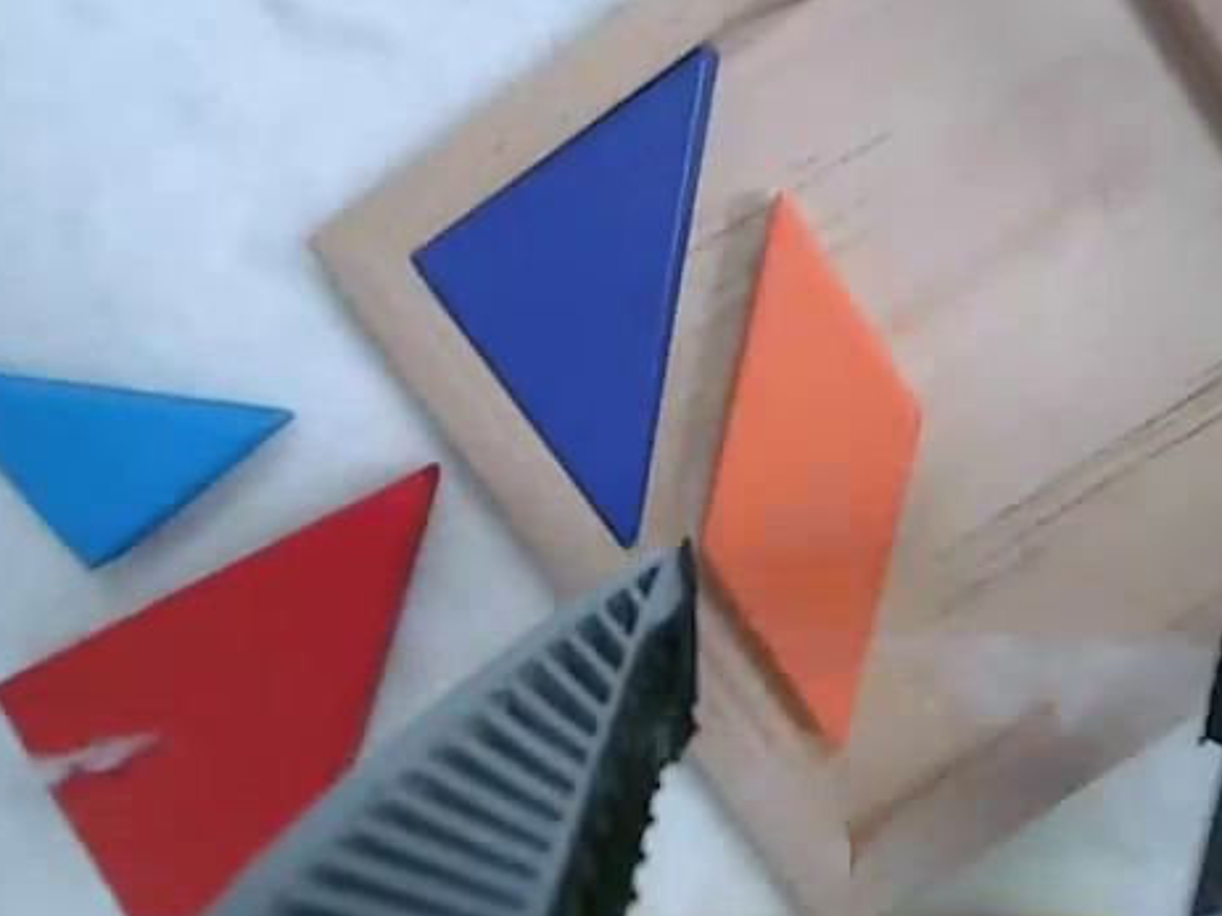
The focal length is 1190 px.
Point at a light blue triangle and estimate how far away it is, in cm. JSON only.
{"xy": [109, 450], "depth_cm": 16.2}
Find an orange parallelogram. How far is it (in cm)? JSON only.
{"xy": [814, 458], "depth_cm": 16.4}
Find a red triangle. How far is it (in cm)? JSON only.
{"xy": [223, 708], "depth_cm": 16.4}
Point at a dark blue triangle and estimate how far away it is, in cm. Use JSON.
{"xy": [579, 299], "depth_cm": 15.8}
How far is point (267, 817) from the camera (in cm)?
16.6
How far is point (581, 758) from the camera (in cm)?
9.6
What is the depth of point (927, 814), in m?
0.169
